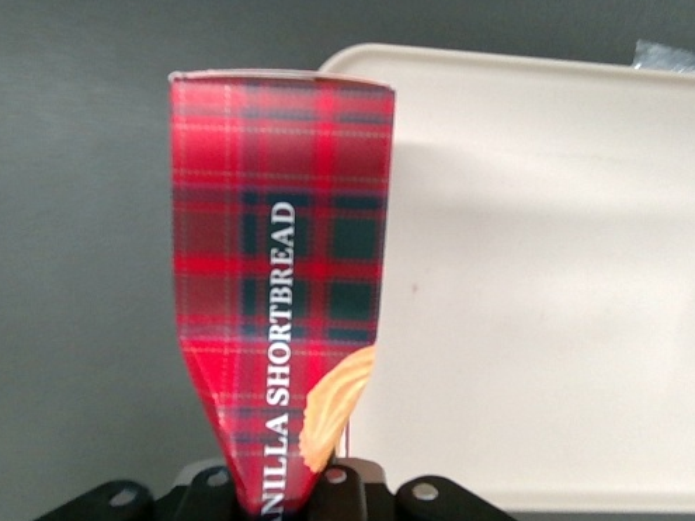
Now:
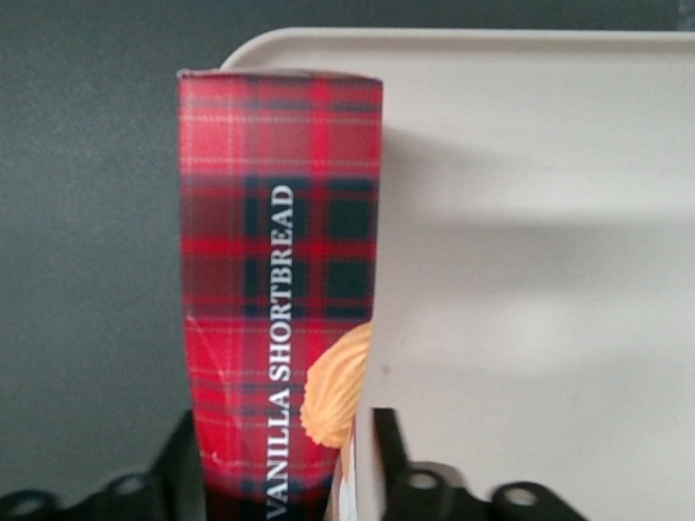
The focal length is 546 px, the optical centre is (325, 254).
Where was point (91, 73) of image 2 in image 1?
[223, 66]
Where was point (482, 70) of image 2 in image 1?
[498, 83]
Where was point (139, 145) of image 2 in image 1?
hidden
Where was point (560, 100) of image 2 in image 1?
[550, 107]
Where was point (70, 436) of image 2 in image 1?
hidden
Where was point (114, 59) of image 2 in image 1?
[240, 57]
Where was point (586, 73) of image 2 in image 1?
[569, 90]
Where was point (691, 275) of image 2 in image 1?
[628, 235]
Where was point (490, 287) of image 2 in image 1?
[492, 236]
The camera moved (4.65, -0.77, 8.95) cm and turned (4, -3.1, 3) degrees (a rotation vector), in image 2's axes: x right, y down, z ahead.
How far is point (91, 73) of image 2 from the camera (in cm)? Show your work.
Match in image 1: (223, 66)
Lens distortion: small
With the camera's turn undone = (223, 66) rotated by (-4, 3.1, -3) degrees = (247, 114)
Disparity in x = 247 - 91 = 156 px
Pixels from centre = 247 - 325 = -78 px
Depth = (focal length × move right - pixels from centre × move ahead) / disparity = (546 × 4.65 - (-78) × 8.95) / 156 = (2538.9 - (-698.1)) / 156 = 3237 / 156 = 20.8 cm
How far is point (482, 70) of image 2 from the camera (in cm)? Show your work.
Match in image 1: (498, 83)
Lens distortion: small
With the camera's turn undone = (498, 83) rotated by (-4, 3.1, -3) degrees = (519, 112)
Disparity in y = 112 - 70 = 42 px
Pixels from centre = 112 - 254 = -142 px
Depth = (focal length × move down - pixels from centre × move ahead) / disparity = (546 × (-0.77) - (-142) × 8.95) / 42 = (-420.42 - (-1270.9)) / 42 = 850.48 / 42 = 20.2 cm
